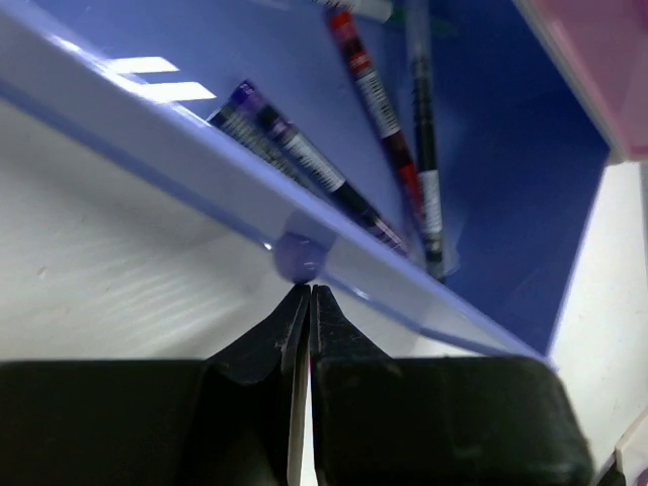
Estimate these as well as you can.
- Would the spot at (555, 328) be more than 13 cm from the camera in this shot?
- yes
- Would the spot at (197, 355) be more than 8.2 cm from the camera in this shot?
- yes
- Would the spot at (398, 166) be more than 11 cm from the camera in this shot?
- yes
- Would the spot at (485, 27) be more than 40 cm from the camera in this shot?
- no
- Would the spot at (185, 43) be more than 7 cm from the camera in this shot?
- yes
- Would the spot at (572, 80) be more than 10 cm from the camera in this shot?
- yes
